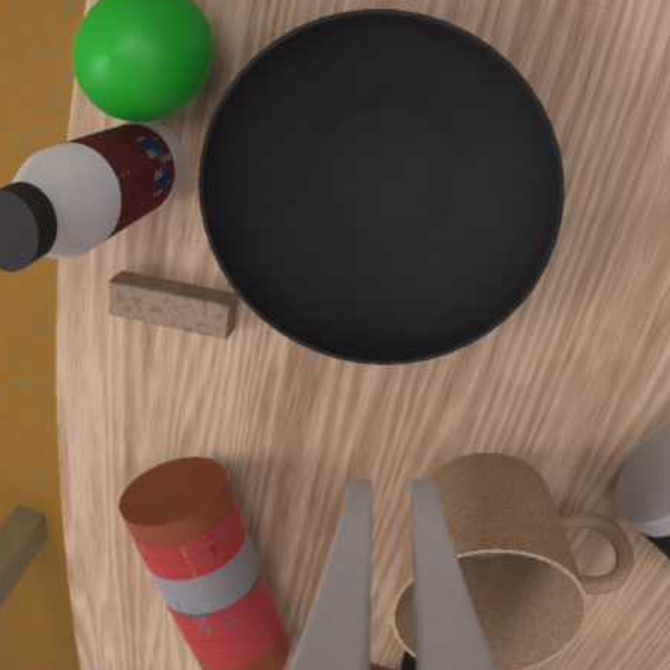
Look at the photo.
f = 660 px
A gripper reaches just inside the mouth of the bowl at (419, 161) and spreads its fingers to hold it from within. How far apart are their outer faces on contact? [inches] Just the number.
6
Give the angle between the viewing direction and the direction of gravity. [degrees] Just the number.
26
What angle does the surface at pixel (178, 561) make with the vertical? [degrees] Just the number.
80
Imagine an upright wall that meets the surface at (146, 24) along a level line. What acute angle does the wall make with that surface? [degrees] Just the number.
55
